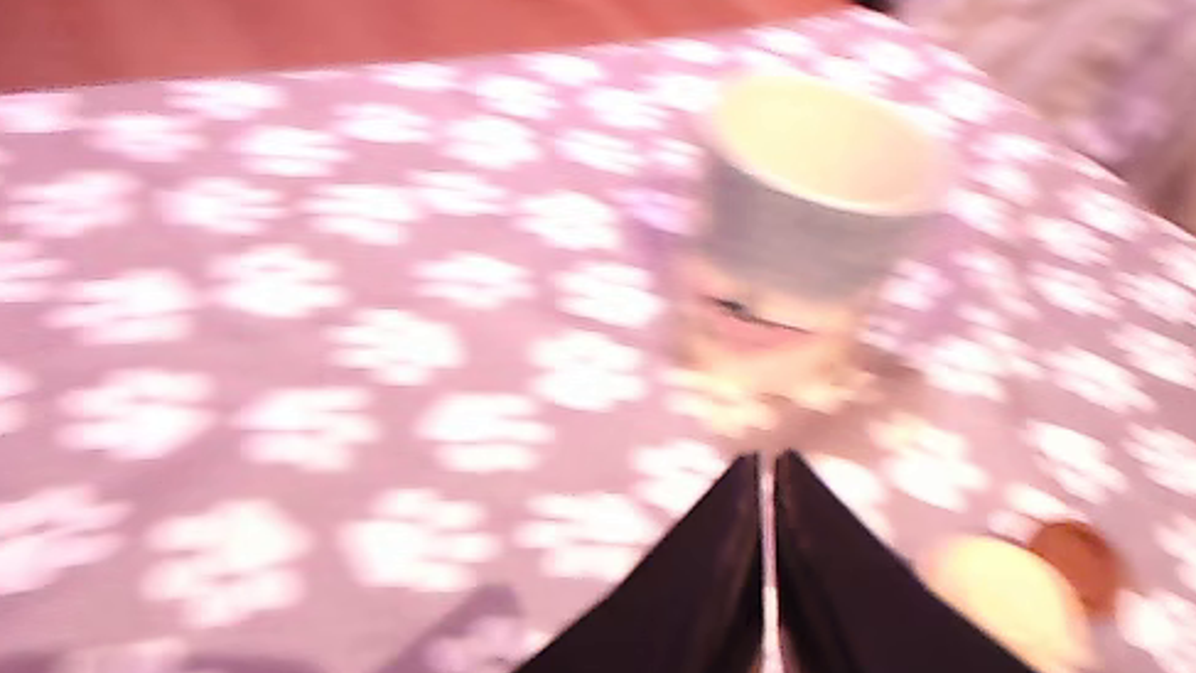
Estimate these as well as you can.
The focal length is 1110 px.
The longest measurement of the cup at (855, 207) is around 107 millimetres.
